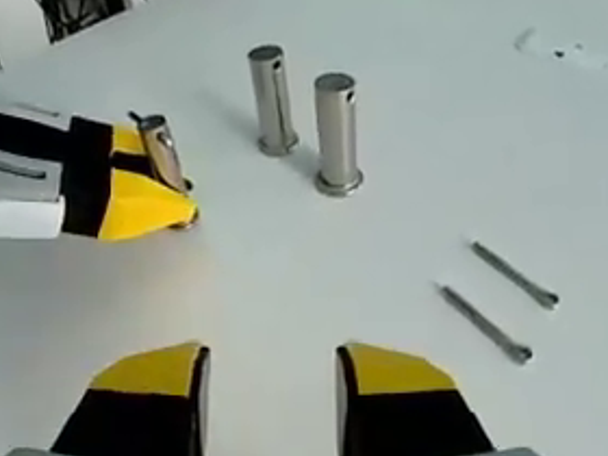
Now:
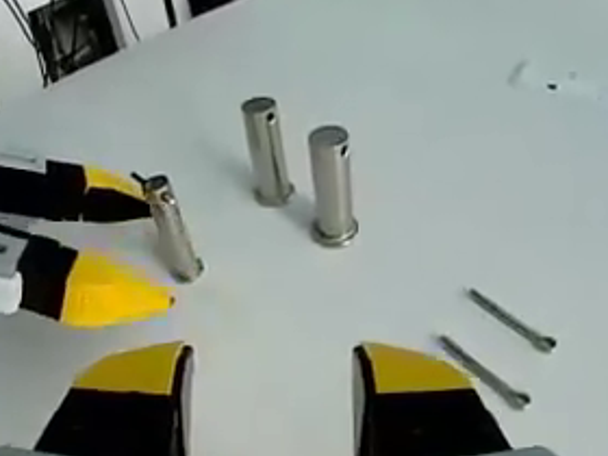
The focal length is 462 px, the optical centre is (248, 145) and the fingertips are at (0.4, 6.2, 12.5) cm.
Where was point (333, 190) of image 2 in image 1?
[337, 138]
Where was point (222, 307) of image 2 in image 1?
[223, 256]
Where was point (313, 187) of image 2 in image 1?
[317, 135]
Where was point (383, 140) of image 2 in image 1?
[387, 95]
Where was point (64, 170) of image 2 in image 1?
[88, 126]
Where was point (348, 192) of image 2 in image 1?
[352, 141]
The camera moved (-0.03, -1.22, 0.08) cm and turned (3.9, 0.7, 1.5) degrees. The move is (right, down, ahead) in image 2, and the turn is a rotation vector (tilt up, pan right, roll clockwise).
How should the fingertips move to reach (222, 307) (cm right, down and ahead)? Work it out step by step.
In image 1: (223, 256)
Lens distortion: too large to triangulate
Depth by eye: about 22.1 cm
Right of the camera: about -1.3 cm
Down from the camera: about 8.1 cm
From the fingertips = (right, down, depth) - fingertips = (-1.3, 8.1, 22.1) - (0.4, 6.2, 12.5) = (-1.7, 1.9, 9.6) cm
Between the fingers? no
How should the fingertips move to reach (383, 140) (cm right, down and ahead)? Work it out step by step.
In image 1: (387, 95)
Lens distortion: too large to triangulate
Depth by eye: about 31.9 cm
Right of the camera: about 9.6 cm
Down from the camera: about -0.4 cm
From the fingertips = (right, down, depth) - fingertips = (9.6, -0.4, 31.9) - (0.4, 6.2, 12.5) = (9.2, -6.6, 19.4) cm
Between the fingers? no
